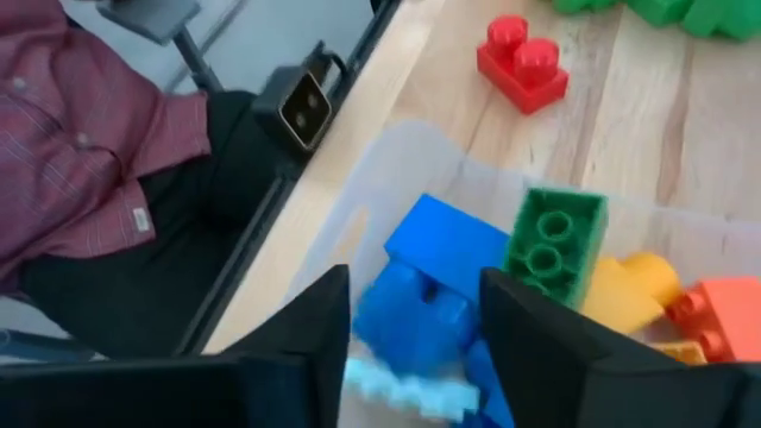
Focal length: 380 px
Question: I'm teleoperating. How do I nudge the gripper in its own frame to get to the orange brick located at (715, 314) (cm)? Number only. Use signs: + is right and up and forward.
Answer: [11.8, -3.1, 2.8]

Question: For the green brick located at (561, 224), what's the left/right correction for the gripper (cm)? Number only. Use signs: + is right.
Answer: 6.1

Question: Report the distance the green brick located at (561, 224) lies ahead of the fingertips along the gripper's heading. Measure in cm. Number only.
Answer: 4.6

